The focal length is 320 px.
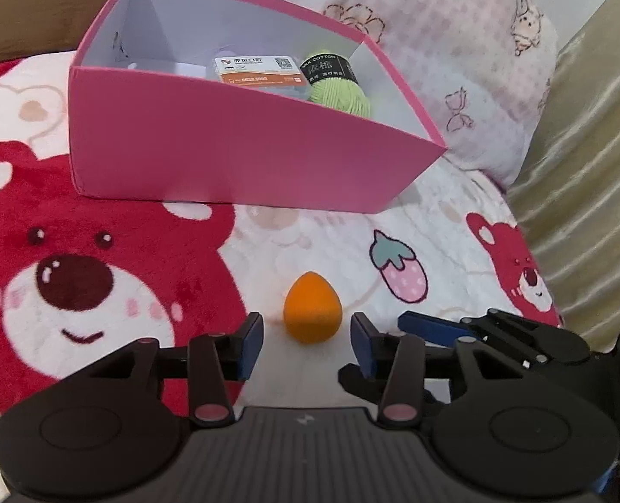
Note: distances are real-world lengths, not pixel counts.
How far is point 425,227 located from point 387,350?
0.930 feet

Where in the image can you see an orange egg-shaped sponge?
(311, 309)

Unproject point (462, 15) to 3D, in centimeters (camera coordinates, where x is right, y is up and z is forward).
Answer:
(23.0, 34.9, 33.9)

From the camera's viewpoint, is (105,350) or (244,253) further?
(244,253)

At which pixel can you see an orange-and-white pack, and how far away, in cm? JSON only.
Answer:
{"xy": [257, 72], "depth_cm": 25.5}

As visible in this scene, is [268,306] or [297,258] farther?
[297,258]

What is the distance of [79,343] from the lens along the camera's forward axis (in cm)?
14.4

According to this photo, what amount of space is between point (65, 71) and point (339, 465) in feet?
1.240

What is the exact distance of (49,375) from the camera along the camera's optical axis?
12.3 centimetres

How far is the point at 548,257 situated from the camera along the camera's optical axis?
668mm

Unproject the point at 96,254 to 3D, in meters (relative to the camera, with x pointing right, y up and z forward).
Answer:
(-0.137, -0.003, 0.174)

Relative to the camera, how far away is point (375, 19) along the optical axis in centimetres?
33.7

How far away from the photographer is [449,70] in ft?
1.315

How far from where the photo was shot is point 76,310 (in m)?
0.152

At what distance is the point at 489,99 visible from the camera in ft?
1.430

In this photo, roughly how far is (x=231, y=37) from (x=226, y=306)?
0.287m

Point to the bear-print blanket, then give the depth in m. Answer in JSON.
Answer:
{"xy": [85, 238], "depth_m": 0.174}

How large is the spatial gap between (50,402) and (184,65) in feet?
1.183

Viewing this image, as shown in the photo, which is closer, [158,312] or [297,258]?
[158,312]

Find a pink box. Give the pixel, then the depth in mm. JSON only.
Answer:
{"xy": [236, 152], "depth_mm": 197}

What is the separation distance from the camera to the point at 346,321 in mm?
245
